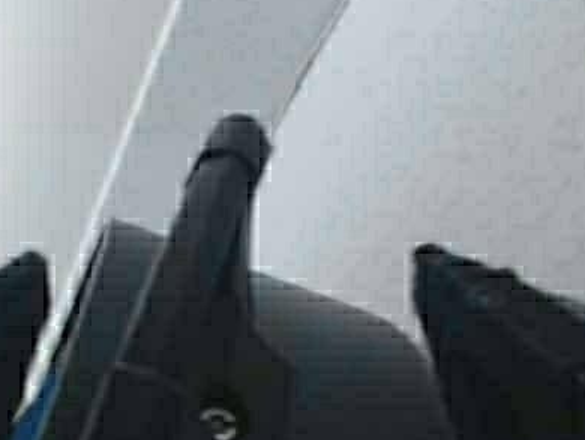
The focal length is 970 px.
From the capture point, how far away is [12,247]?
2.738ft

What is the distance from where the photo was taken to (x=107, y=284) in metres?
0.24

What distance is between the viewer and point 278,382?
0.20 metres

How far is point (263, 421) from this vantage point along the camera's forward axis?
19.3cm

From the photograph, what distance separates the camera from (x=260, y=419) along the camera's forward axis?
19.2cm

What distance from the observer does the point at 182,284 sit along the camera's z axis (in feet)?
0.51

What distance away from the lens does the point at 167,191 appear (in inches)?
27.30

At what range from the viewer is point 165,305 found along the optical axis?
153mm

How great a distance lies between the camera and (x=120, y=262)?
25.4 centimetres
